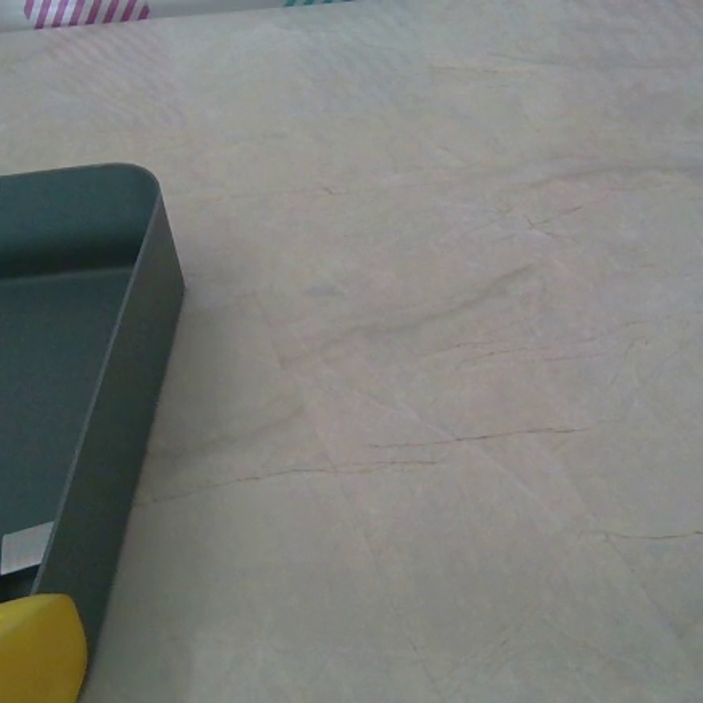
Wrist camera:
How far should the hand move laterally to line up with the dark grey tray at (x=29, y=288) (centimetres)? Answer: Measured sideways from the fingers, the position of the dark grey tray at (x=29, y=288) is 14.2 cm to the left.
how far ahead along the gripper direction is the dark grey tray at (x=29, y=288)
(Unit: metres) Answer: In the gripper's forward direction, the gap from the tips to the dark grey tray at (x=29, y=288) measures 0.171 m.
